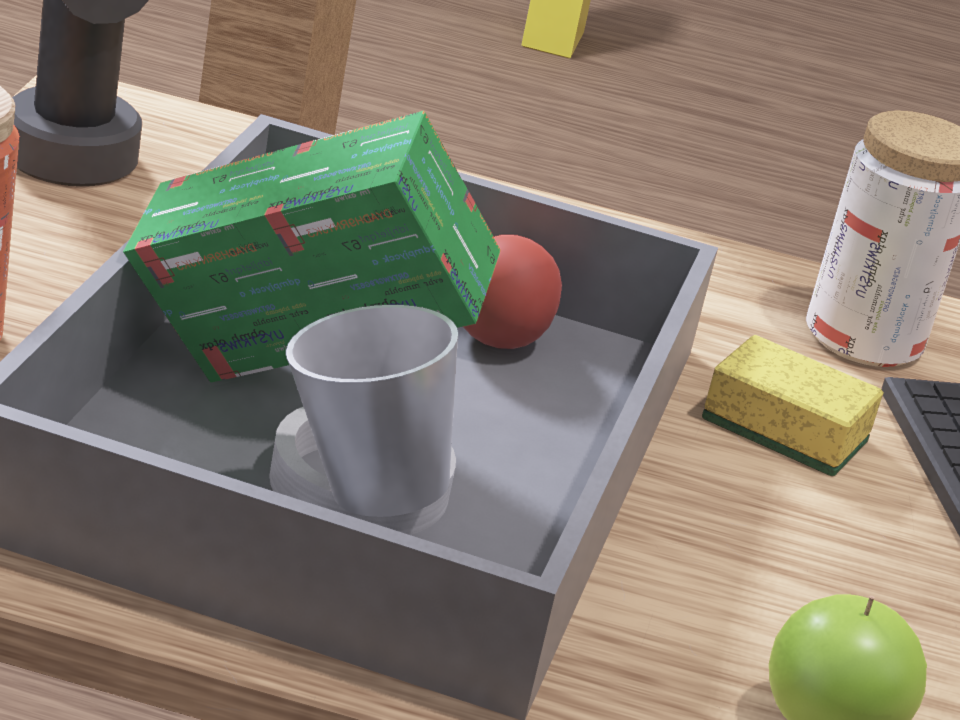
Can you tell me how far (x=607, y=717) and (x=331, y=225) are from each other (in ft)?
0.96

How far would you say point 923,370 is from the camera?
1.42 meters

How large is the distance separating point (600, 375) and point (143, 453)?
0.37 m

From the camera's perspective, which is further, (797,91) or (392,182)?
(797,91)

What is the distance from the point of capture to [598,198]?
351.6 cm

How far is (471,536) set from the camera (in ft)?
3.82

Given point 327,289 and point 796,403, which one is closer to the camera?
point 327,289

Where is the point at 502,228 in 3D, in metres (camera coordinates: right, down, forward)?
(0.014, -0.082, 1.376)

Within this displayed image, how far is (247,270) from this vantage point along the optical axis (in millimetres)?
1187

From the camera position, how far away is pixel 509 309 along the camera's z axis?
1302 mm

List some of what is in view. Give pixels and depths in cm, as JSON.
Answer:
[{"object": "cup", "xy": [380, 418], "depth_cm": 107.1}, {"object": "box", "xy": [312, 242], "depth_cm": 116.3}]

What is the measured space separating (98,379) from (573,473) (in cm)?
26.7

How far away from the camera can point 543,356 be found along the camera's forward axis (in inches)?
52.90

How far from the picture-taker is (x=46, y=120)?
1.43m

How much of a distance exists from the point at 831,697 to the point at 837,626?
3.4cm

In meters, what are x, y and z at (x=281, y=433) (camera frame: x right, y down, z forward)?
(-0.105, 0.039, 1.173)

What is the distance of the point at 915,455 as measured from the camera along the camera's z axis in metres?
1.32

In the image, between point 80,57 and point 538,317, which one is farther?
point 80,57
